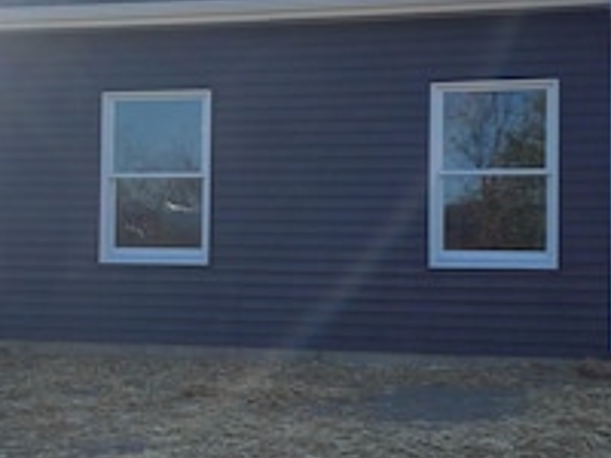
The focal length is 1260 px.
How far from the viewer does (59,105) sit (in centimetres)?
1059

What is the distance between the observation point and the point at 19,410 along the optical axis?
732 centimetres

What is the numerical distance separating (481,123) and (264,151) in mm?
1725

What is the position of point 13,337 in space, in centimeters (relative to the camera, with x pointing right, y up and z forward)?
(-250, -93, 1068)

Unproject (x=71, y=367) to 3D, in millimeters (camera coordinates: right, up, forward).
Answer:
(-1760, -1045, 9420)

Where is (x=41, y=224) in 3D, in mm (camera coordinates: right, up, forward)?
(-2257, 38, 10631)

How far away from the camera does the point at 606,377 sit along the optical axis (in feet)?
29.7

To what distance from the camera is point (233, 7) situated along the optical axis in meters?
9.84

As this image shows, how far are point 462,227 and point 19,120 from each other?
12.6ft

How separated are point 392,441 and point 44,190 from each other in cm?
513

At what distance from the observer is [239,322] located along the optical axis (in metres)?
10.3

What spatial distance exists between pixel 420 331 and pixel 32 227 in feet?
11.1

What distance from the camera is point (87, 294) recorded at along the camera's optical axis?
10533 mm

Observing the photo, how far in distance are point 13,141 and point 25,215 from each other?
64 centimetres

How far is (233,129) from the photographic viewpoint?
10261 millimetres

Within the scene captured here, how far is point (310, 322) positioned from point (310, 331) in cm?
7

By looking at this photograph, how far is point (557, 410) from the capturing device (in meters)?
7.54

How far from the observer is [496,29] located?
984cm
